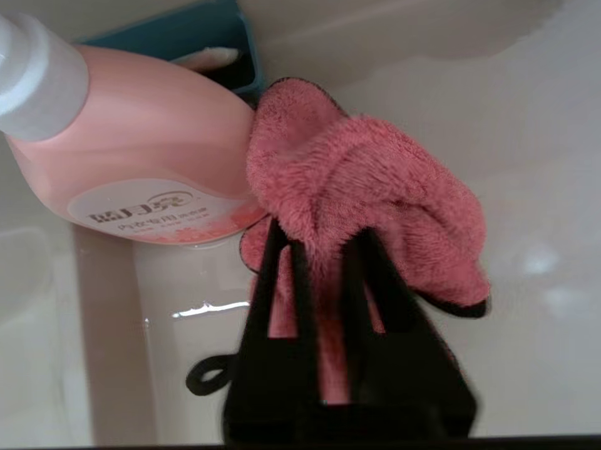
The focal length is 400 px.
The distance from the camera to the point at (569, 353) is 22.1 centimeters.
In camera coordinates, the point at (583, 57) has a depth of 24.7 centimeters.
From the point at (125, 328) to the point at (569, 353) it is 26.1 centimeters.
The depth of the point at (125, 328) is 25.4 centimeters.
The camera sees the point at (469, 352) at a depth of 23.4 centimeters.
In camera coordinates, the point at (228, 300) has a depth of 25.7 centimeters.
